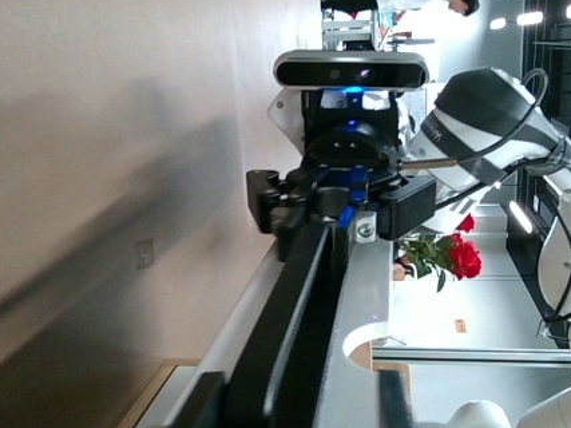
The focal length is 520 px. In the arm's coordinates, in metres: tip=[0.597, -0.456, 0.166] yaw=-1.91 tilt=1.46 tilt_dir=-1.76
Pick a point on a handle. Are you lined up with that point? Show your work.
Handle: at (292, 331)
Going straight down, the gripper lands: left of the image
Error right in the image: about 0.008 m
Error up in the image: about 0.019 m
Image right, in the arm's axes = (cos(yaw), sin(yaw)) = (cos(-1.91), sin(-1.91)) = (-0.333, -0.943)
Image up, in the arm's axes = (-sin(yaw), cos(yaw)) = (0.943, -0.333)
Move = error right * image right + error up * image up = 0.008 * (-0.333, -0.943) + 0.019 * (0.943, -0.333) = (0.015, -0.014) m
Target = tip + move = (0.597, -0.456) + (0.015, -0.014) = (0.612, -0.470) m
Length of the move = sqrt(0.015^2 + (-0.014)^2) = 0.021 m
Lined up (within 0.02 m)? 0.021 >= 0.02, so no
